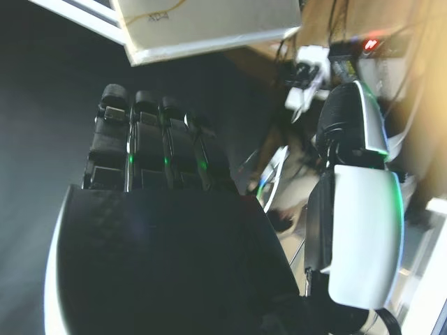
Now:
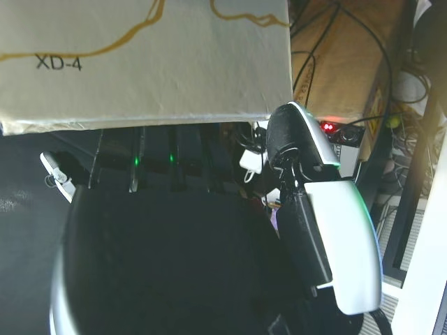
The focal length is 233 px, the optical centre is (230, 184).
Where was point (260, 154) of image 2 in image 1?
[307, 90]
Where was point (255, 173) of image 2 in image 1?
[302, 112]
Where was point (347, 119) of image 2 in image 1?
[391, 29]
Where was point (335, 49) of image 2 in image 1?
out of view
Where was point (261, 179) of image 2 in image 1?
[310, 115]
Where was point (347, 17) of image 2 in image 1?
out of view
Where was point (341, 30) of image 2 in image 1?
out of view
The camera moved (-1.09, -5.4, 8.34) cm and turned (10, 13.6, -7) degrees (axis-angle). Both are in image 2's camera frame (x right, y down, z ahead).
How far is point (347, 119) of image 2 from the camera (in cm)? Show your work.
Match in image 1: (391, 29)
Lens distortion: too large to triangulate
Depth by eye ≈ 50.3 cm
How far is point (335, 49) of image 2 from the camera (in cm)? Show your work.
Match in image 1: out of view, so can't triangulate
Depth by eye ≈ 56.9 cm
